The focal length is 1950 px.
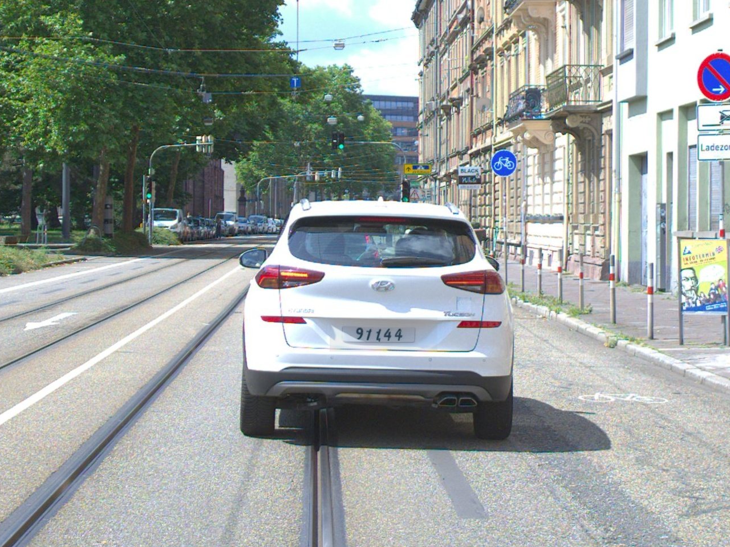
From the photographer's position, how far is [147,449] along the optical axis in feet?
41.7

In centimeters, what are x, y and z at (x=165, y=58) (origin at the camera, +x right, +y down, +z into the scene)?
(-742, -791, 7242)

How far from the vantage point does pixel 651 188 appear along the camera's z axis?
42.0 m

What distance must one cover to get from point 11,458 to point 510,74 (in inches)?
2533

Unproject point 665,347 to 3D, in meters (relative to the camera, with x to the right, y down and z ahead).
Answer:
(3.54, 0.87, 23.04)

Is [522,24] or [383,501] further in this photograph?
[522,24]

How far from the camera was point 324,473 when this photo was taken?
1160 centimetres

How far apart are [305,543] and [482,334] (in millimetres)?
3528

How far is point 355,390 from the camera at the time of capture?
12.3 metres

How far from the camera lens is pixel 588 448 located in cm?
1325

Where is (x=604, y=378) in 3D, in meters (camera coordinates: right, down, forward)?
(2.37, 1.03, 19.32)

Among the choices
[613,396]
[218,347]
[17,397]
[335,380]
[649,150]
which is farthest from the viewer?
[649,150]

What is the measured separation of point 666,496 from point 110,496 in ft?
10.1

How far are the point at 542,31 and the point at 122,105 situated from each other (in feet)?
52.2

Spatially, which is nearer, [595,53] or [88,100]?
[595,53]

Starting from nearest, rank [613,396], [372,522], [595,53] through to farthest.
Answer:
1. [372,522]
2. [613,396]
3. [595,53]

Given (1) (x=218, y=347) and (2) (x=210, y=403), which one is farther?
(1) (x=218, y=347)

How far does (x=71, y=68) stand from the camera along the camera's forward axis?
7024 centimetres

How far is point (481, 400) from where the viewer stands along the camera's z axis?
12823 mm

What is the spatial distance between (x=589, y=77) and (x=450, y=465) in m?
39.6

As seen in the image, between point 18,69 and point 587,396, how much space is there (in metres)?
60.1

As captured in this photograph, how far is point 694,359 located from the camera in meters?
21.2

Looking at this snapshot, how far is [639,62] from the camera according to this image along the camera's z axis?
41570mm
